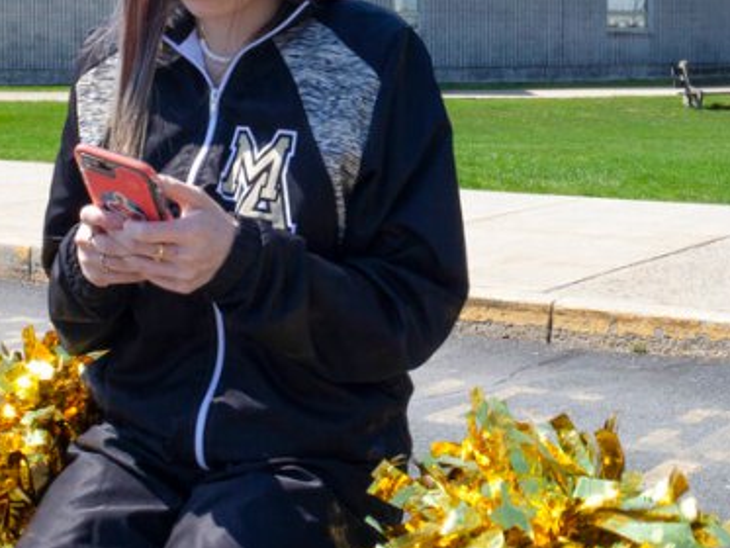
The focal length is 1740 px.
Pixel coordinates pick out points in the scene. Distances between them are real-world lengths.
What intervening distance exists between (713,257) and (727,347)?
1905mm

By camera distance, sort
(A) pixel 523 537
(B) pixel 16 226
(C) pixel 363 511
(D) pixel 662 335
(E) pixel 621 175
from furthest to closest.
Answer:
(E) pixel 621 175, (B) pixel 16 226, (D) pixel 662 335, (C) pixel 363 511, (A) pixel 523 537

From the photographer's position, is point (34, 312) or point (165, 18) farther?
point (34, 312)

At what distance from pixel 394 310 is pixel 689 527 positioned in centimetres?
64

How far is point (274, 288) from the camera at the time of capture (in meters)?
2.67

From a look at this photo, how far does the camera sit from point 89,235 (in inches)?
107

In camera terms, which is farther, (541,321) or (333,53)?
(541,321)

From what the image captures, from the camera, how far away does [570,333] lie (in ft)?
26.9

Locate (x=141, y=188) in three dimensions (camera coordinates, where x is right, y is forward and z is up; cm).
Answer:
(-33, 259, 13)

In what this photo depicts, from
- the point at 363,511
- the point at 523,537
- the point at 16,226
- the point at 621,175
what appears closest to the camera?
the point at 523,537

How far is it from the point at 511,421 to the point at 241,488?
1.44 ft

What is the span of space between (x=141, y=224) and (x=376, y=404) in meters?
0.52

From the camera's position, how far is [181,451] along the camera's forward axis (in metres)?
2.83

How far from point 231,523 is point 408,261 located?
0.51 m

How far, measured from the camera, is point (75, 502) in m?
2.83

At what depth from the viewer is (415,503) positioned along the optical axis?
99.4 inches

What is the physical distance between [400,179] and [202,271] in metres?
0.40

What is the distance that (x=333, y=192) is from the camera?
2.86 m

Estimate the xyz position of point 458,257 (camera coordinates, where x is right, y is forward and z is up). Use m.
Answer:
(0.15, 2.84, 0.03)

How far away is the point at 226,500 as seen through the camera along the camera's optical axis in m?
2.69

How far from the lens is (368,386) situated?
113 inches

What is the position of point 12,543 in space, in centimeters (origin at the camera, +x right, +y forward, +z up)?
(-59, 297, -45)
